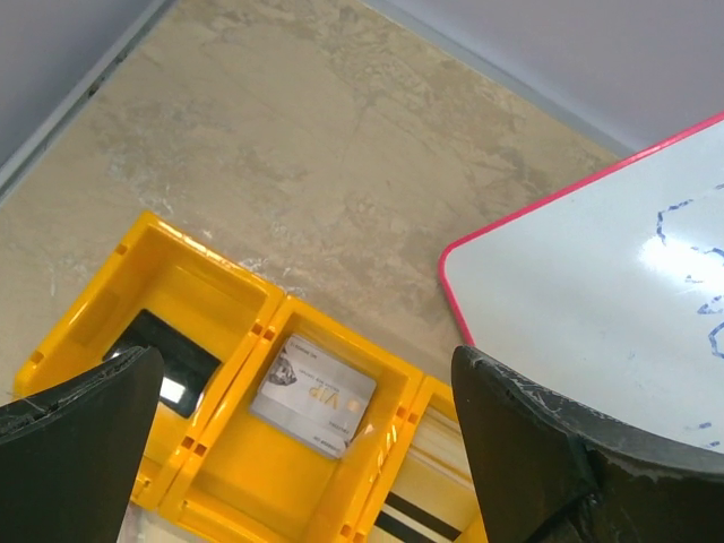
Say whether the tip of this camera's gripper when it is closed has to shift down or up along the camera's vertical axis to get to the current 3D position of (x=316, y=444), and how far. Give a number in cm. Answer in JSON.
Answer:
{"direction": "down", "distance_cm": 11.7}

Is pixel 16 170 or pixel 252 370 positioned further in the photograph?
pixel 16 170

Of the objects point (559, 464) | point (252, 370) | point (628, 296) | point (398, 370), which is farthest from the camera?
point (628, 296)

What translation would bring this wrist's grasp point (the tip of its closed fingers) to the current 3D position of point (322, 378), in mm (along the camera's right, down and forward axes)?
(-16, 65, 266)

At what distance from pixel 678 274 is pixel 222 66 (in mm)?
444

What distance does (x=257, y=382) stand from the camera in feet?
1.328

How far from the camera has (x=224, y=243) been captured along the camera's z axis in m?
0.434

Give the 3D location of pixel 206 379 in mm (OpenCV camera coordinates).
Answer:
(-129, 89, 392)

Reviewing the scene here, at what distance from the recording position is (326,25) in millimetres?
533

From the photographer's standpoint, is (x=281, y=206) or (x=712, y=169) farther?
(x=281, y=206)

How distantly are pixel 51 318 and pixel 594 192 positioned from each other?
450mm

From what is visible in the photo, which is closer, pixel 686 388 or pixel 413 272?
pixel 686 388

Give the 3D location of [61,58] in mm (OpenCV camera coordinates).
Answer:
(-284, -201, 438)

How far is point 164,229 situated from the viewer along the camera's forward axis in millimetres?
350

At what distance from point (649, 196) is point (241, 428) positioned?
0.368 m

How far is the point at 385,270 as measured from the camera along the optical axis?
0.469 m

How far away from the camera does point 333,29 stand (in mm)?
534

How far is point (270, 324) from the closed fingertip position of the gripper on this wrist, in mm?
206

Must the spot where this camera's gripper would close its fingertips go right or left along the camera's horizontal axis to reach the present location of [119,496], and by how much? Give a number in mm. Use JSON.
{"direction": "left", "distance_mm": 41}

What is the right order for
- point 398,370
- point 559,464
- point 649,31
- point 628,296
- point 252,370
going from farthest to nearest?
point 649,31
point 628,296
point 398,370
point 252,370
point 559,464

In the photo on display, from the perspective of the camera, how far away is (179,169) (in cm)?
44.3

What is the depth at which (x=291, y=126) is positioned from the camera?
0.486 metres

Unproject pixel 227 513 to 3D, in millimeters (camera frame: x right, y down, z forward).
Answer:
(-101, 182, 356)

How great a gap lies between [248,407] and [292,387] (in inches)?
1.58

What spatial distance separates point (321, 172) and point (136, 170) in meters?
0.174

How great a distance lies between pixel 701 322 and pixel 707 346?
17mm

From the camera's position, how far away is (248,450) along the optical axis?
39.1 cm
